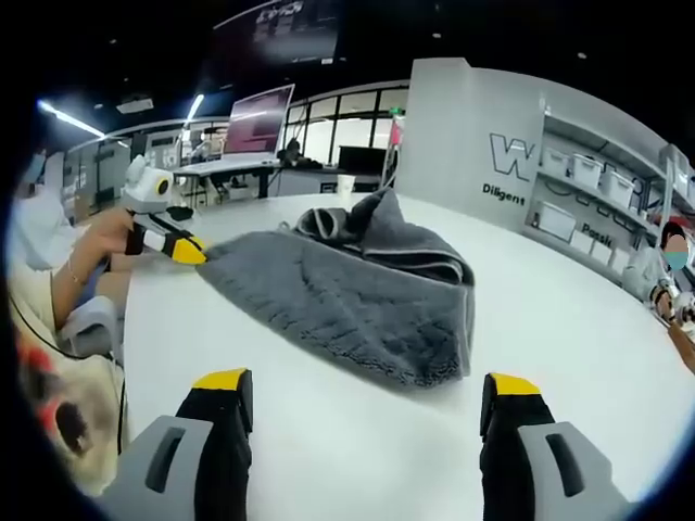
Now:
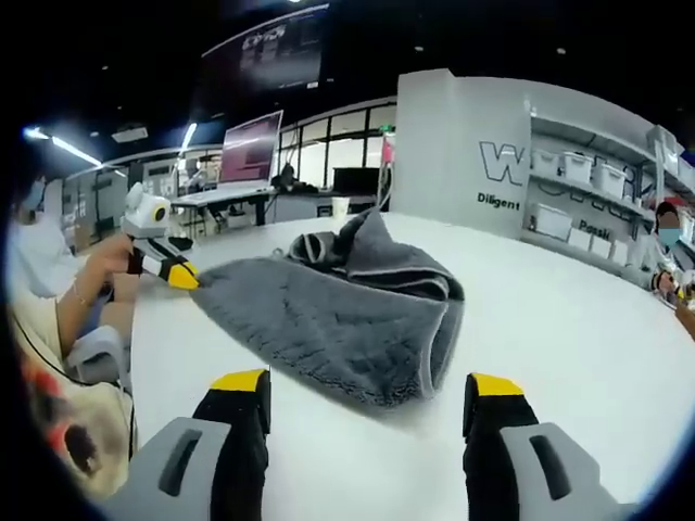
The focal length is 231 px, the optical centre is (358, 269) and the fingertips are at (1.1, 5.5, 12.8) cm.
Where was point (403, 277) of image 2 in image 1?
[418, 258]
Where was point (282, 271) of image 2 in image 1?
[296, 246]
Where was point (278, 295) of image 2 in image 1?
[294, 271]
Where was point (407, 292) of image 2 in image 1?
[421, 274]
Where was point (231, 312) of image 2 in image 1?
[245, 288]
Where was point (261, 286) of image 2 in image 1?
[273, 260]
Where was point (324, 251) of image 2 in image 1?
[337, 227]
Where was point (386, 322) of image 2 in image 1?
[406, 303]
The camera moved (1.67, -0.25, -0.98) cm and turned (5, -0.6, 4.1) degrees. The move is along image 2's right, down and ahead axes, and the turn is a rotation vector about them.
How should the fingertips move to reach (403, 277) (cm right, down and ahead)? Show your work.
In image 1: (418, 258)
Lens distortion: too large to triangulate
Depth ≈ 30.3 cm
Right of the camera = (x − centre x) × depth / focal length = (403 − 358) × 30.3 / 231 = 5.9 cm
Down from the camera = (y − centre y) × depth / focal length = (277 − 269) × 30.3 / 231 = 1.0 cm
From the fingertips = (right, down, depth) − fingertips = (5.9, 1.0, 30.3) − (1.1, 5.5, 12.8) = (4.8, -4.5, 17.5) cm
Between the fingers? no
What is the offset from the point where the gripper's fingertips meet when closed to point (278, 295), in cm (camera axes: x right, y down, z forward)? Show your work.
In image 1: (294, 271)
Lens distortion: too large to triangulate
Depth ≈ 27.1 cm
Right of the camera ≈ -9.9 cm
Down from the camera ≈ 3.2 cm
From the fingertips = (right, down, depth) − fingertips = (-9.9, 3.2, 27.1) − (1.1, 5.5, 12.8) = (-11.0, -2.3, 14.3) cm
Between the fingers? no
